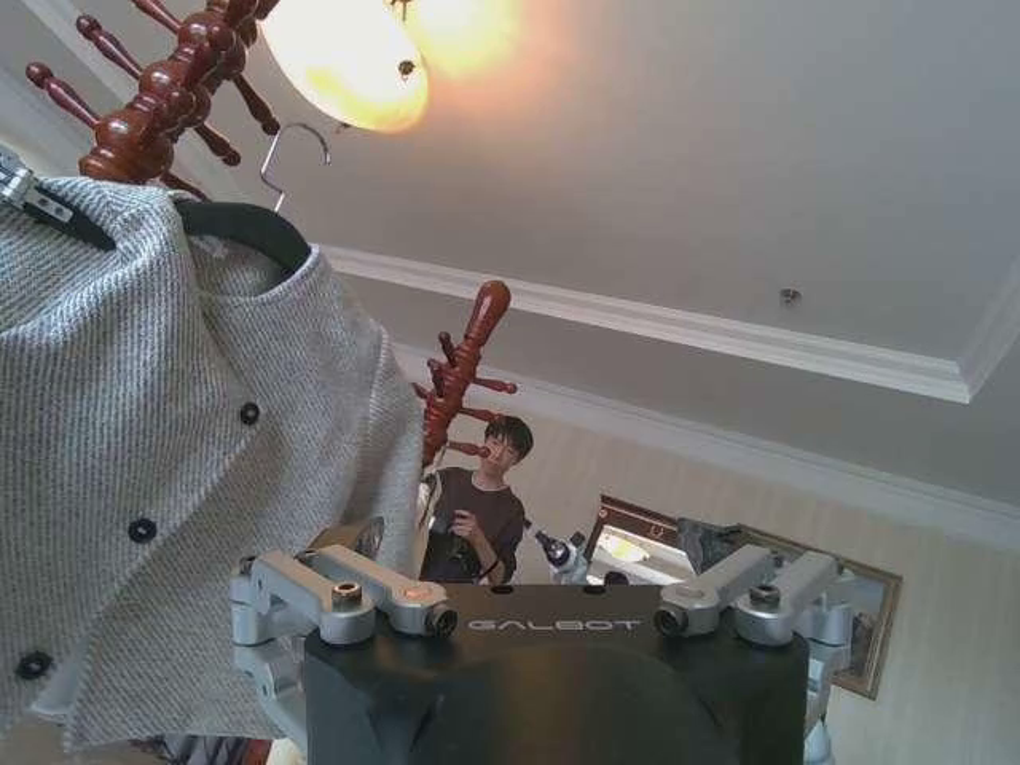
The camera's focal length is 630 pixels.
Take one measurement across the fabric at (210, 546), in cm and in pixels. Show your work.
Physical span ≈ 42.4 cm
Endpoints: (210, 247), (210, 733)
Apparent span = 733 - 247 = 486 px
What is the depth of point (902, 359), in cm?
260.2
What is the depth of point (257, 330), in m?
0.556
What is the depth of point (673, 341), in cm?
302.2
